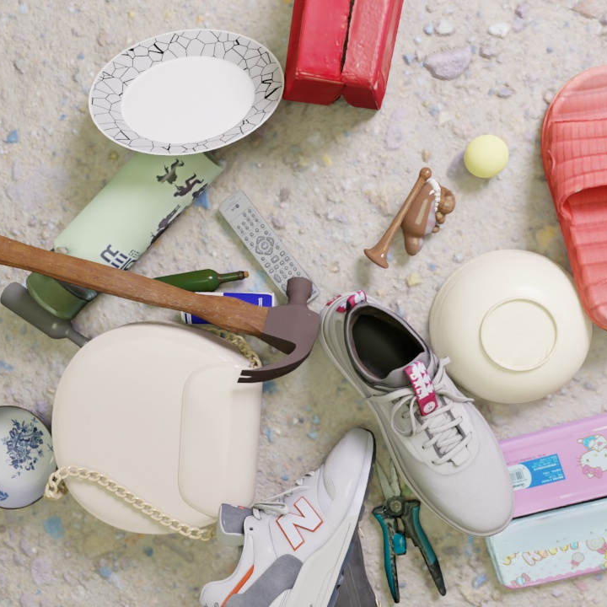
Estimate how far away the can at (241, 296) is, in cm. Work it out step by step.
Opposite edges: (180, 317), (274, 299)
Actual size across the view ≈ 9.8 cm
Apparent size = √((274 − 180)² + (317 − 299)²) = 96 px
Focal length ≈ 770 px
Depth = focal length × actual size ÷ apparent size = 770 × 9.8 ÷ 96 = 78.6 cm
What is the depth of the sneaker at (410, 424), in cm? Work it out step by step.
Opposite edges: (348, 293), (494, 535)
Actual size across the view ≈ 25.5 cm
Apparent size = √((494 − 348)² + (535 − 293)²) = 283 px
Depth = focal length × actual size ÷ apparent size = 770 × 25.5 ÷ 283 = 69.4 cm
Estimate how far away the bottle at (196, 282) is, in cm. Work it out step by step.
Opposite edges: (154, 278), (247, 277)
Actual size across the view ≈ 9.6 cm
Apparent size = √((247 − 154)² + (278 − 277)²) = 93 px
Depth = focal length × actual size ÷ apparent size = 770 × 9.6 ÷ 93 = 79.5 cm
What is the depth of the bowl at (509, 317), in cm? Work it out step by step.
Opposite edges: (427, 328), (592, 328)
Actual size across the view ≈ 15.3 cm
Apparent size = 592 − 427 = 165 px
Depth = focal length × actual size ÷ apparent size = 770 × 15.3 ÷ 165 = 71.4 cm
